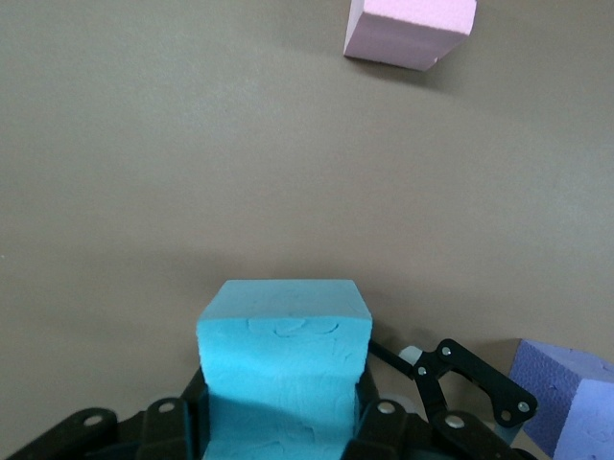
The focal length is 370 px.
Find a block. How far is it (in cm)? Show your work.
Pixel: (284, 342)
Endpoints: (202, 369), (364, 369)
Span in the image = 364 - 202 = 162 px
True span ≈ 5.6 cm
Depth = focal length · true span / span in the image = 370 · 5.6 / 162 = 12.8 cm
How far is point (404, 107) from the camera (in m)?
0.26
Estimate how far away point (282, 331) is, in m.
0.13
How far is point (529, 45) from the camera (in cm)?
26.1
